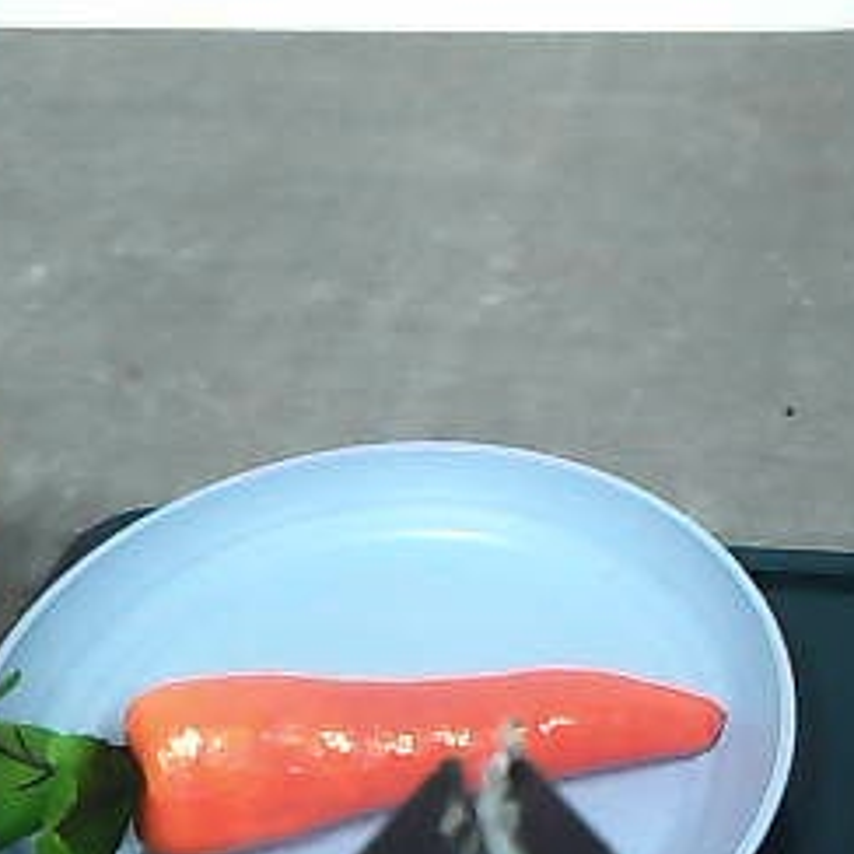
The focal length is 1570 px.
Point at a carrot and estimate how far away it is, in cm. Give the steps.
Pixel: (253, 761)
Edges: (140, 775), (705, 698)
Size in the image = √((705 - 140)² + (775 - 698)²) = 570 px
Actual size ≈ 13.3 cm
Depth = focal length · actual size / size in the image = 1570 · 13.3 / 570 = 36.6 cm
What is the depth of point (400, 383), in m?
0.531
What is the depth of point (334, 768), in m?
0.354
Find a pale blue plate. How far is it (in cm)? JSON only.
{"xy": [393, 554], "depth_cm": 44.2}
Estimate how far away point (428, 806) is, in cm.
11.7
